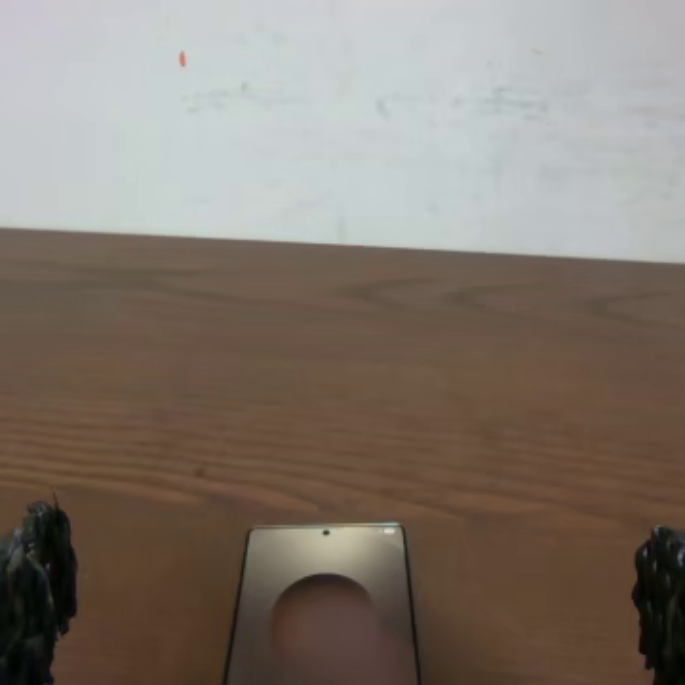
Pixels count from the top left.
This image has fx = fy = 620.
Question: How far away from the fingertips is the phone at x=322, y=619?
Answer: The phone at x=322, y=619 is 195 mm away.

